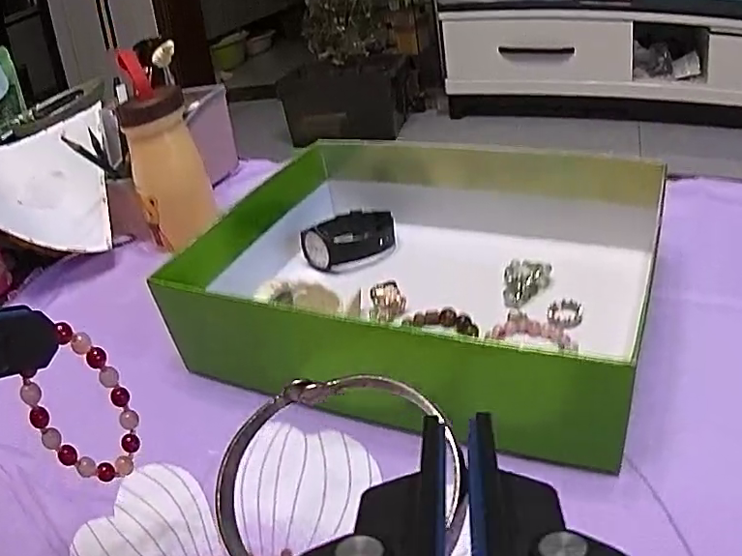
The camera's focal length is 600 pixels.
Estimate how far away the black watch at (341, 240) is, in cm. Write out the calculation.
Physical size ≈ 7.8 cm
Endpoints: (302, 254), (394, 223)
Apparent size = √((394 − 302)² + (254 − 223)²) = 97 px
Depth = focal length × physical size / apparent size = 600 × 7.8 / 97 = 48.2 cm
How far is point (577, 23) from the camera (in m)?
1.678
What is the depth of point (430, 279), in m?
0.422
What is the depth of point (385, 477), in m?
0.286
